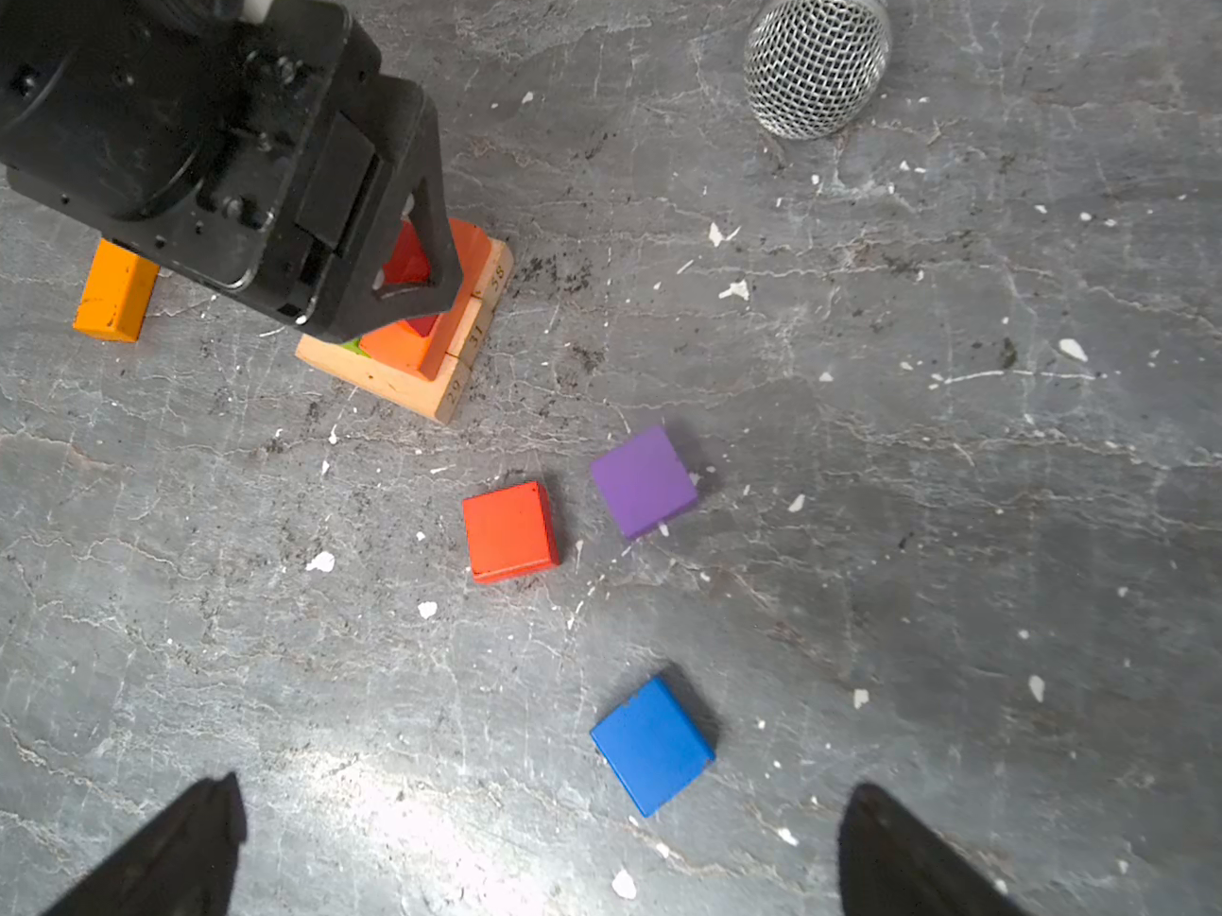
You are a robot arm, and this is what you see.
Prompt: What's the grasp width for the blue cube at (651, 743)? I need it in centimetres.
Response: about 3.0 cm

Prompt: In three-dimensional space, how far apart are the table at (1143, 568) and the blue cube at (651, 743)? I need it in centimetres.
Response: about 16.0 cm

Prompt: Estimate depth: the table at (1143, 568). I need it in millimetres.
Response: about 195 mm

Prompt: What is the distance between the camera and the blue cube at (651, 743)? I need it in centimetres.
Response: about 20.5 cm

